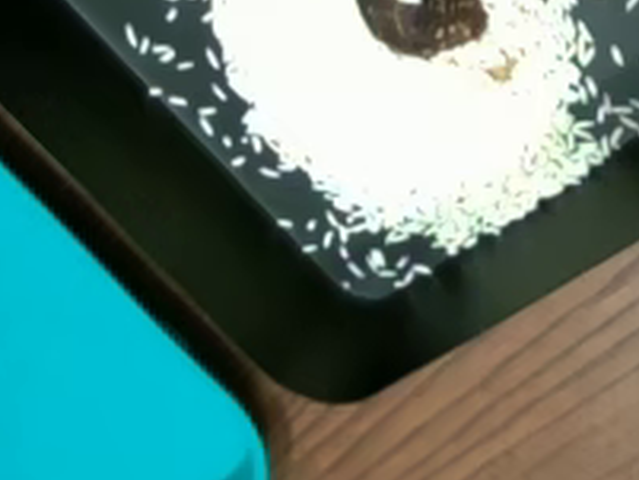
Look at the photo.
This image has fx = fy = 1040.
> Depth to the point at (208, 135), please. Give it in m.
It's about 0.333 m away.
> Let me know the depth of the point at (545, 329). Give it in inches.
It's 13.0 in away.
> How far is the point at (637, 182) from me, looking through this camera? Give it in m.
Estimated at 0.276 m.
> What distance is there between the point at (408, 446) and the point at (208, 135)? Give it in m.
I'd say 0.135 m.
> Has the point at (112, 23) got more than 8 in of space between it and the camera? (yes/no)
Yes.
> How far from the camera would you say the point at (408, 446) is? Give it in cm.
Looks like 37.9 cm.
